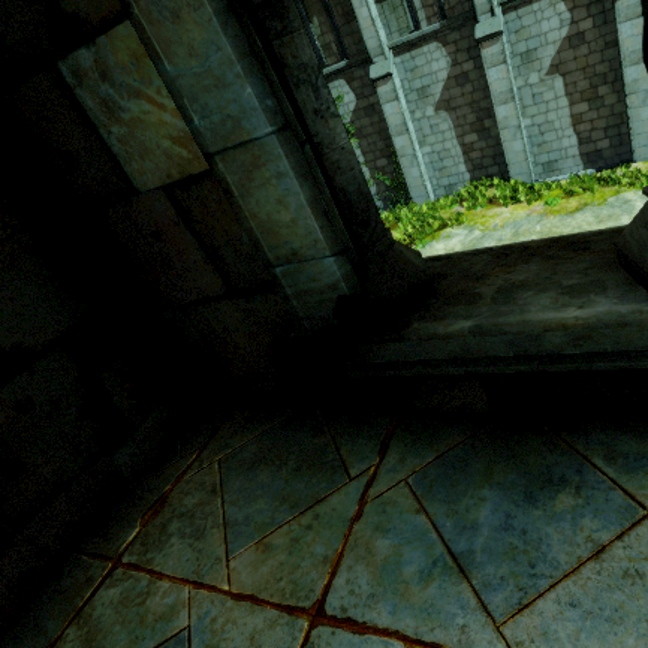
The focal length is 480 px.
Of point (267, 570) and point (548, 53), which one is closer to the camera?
point (267, 570)

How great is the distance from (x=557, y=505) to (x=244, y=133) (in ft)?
4.28

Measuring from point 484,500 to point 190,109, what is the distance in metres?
1.37

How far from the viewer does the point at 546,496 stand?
1265 millimetres

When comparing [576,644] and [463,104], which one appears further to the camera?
[463,104]

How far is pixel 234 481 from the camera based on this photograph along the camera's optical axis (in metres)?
1.90

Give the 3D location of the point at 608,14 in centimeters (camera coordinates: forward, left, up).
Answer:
(1199, -798, 871)

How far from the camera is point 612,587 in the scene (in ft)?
3.38

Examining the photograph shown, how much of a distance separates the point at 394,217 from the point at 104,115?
51.9 feet

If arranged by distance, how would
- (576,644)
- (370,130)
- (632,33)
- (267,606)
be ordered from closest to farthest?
(576,644), (267,606), (632,33), (370,130)

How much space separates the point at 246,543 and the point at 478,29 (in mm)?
15938

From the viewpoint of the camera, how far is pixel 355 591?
4.32 ft

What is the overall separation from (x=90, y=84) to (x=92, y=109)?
81 mm

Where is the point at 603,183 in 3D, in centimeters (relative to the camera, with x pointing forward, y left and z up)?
(1239, -792, 399)

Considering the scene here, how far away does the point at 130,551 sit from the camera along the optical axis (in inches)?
72.5

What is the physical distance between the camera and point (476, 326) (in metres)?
1.31

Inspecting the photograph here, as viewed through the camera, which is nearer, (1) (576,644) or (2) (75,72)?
(1) (576,644)

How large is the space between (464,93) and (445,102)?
72cm

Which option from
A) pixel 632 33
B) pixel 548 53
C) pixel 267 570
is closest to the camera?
pixel 267 570

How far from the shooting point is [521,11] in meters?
13.0

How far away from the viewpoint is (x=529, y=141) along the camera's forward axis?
48.5 feet

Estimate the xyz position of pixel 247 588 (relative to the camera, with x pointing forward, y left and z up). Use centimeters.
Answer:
(149, 21, -76)

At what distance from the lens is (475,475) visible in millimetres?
1422
